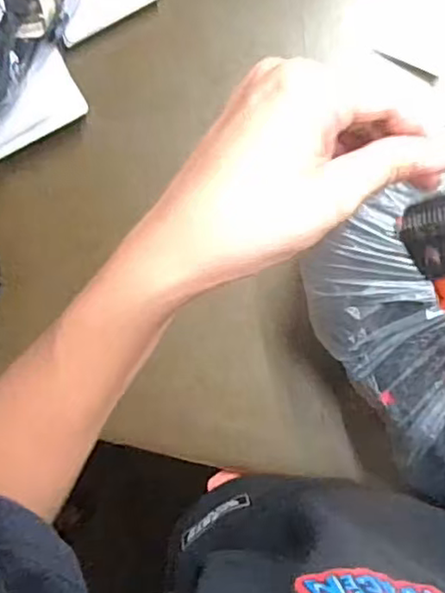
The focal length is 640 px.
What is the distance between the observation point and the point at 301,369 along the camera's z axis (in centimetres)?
63.1

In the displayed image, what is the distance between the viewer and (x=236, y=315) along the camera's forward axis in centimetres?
64.6

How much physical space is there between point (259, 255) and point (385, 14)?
498 mm

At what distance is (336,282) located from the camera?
0.470 m

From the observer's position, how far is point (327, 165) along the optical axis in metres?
0.234

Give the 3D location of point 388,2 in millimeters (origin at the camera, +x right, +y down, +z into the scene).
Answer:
(169, -294, 634)

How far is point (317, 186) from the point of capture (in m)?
0.233

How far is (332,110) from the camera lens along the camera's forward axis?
226mm

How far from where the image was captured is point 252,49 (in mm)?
651

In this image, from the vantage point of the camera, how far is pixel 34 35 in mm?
629

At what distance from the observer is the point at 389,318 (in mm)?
462

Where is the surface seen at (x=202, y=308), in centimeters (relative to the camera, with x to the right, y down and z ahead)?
(-1.6, 1.3, 64.4)

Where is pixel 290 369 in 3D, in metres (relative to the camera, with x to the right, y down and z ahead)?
(0.070, 0.073, 0.634)
